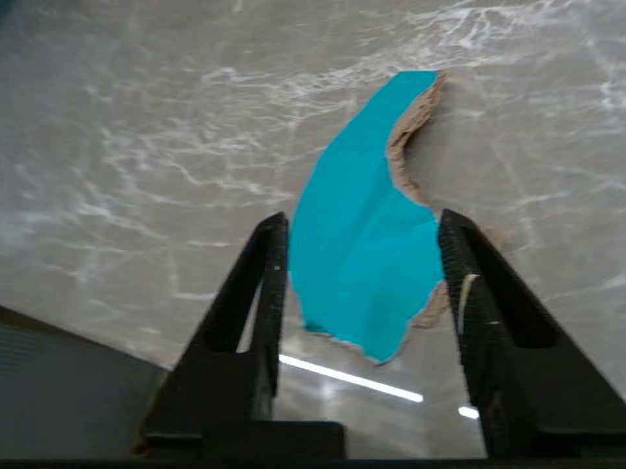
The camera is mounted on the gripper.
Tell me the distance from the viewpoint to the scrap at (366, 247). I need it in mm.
191 millimetres.
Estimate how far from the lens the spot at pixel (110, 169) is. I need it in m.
0.339 metres.
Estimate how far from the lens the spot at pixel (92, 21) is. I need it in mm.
477 millimetres.
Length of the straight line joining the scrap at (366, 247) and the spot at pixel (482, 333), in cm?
11.1 centimetres.
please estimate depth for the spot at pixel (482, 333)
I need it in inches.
3.2 inches.
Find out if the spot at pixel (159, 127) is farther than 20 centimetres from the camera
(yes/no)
Yes.
